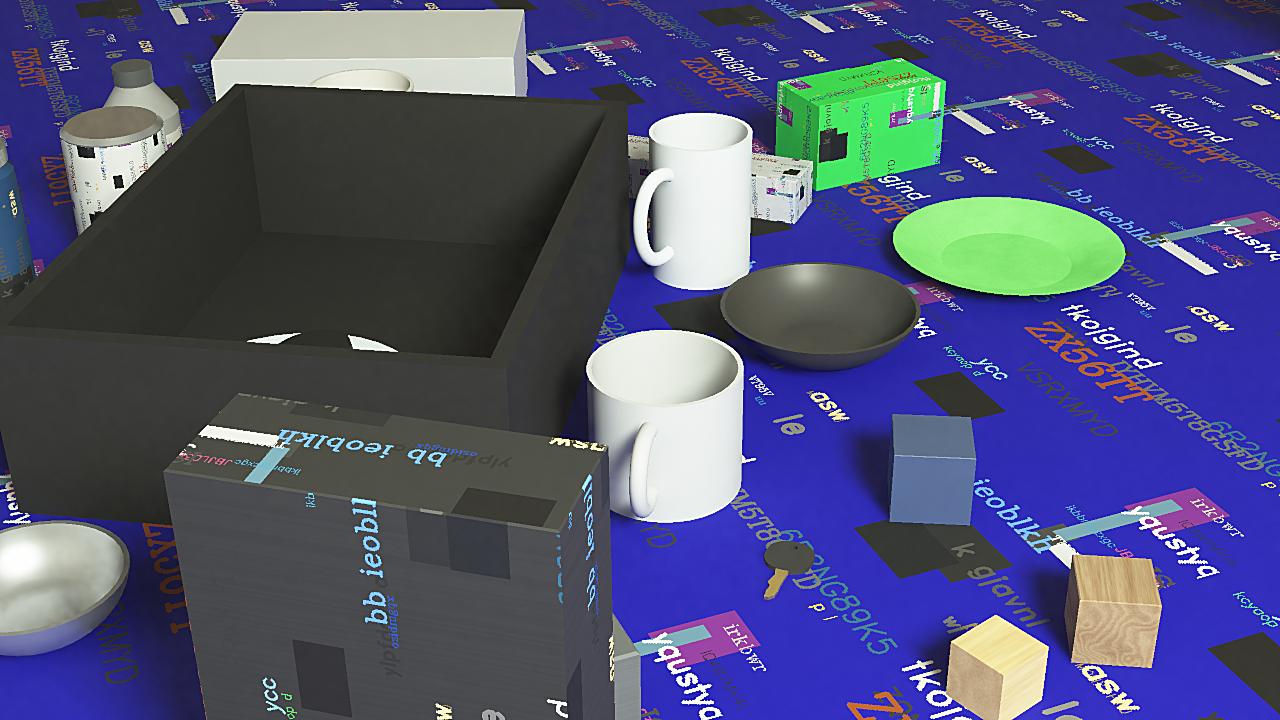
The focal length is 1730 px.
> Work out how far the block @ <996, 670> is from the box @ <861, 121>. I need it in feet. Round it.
roughly 2 feet
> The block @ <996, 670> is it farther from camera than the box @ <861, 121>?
No
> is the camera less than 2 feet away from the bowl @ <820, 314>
No
